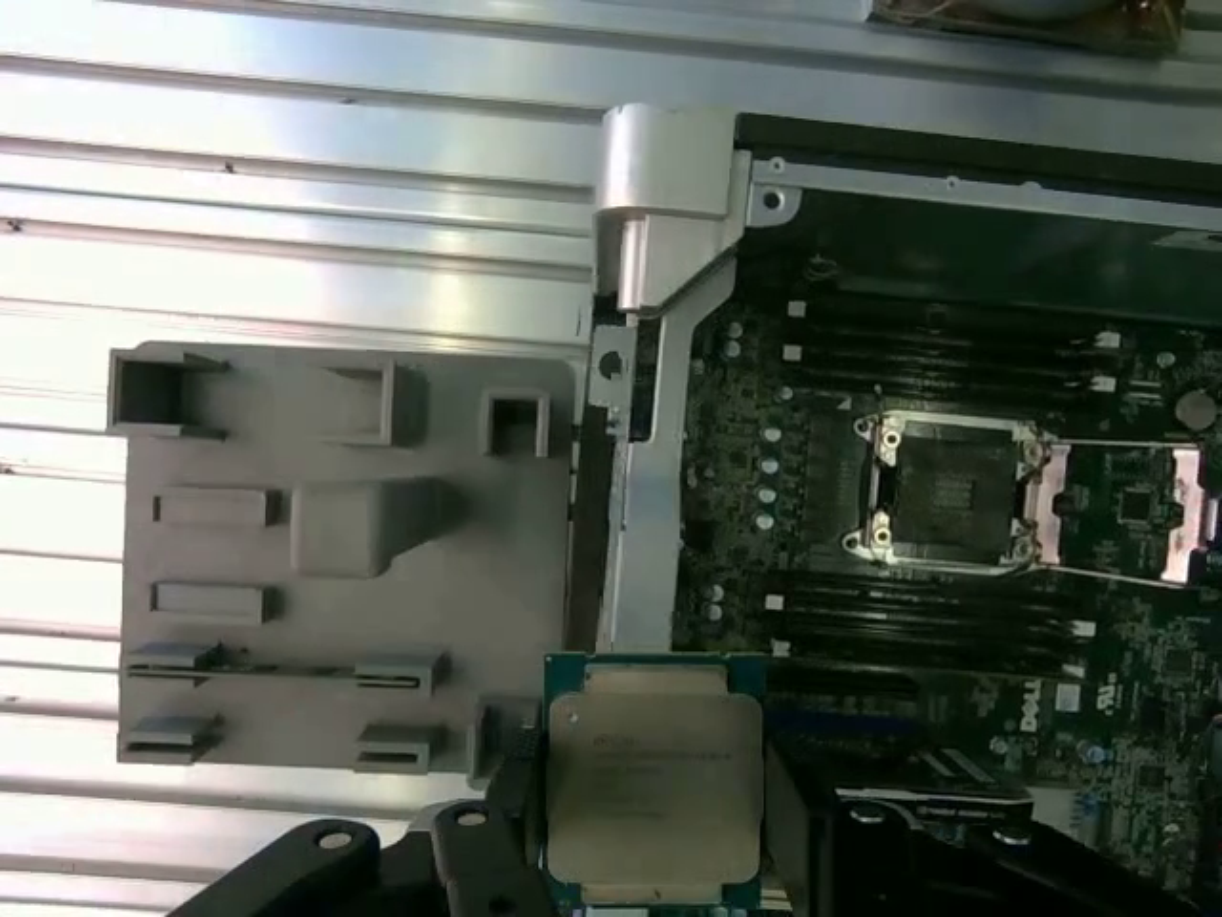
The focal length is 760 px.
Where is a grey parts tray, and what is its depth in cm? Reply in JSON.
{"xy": [346, 553], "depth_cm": 23.4}
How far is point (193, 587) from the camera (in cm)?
35.8
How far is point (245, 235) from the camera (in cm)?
37.5
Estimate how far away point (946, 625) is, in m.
0.364
